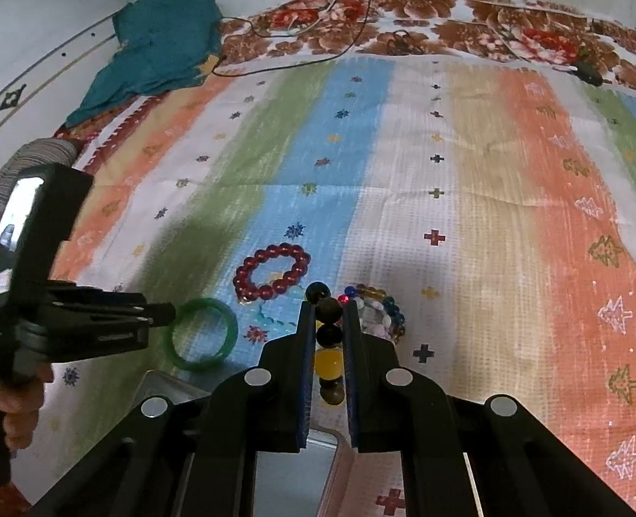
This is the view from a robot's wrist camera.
Prompt: The point near (291, 483) and the teal garment near (161, 37): which one is nearer to the camera?
Response: the point near (291, 483)

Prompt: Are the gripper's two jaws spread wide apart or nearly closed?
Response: Nearly closed

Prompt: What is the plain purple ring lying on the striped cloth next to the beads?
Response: The plain ring on the striped cloth is green, not purple, and it looks like a bangle.

Prompt: How much distance separates the camera from the surface at (144, 436)? Round it.
Response: 0.06 metres

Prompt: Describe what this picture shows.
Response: A black gripper holds a string of dark and yellow beads above a striped, patterned sheet where several bracelets and a tray-like object lie, while a hand holds another black device at the left.

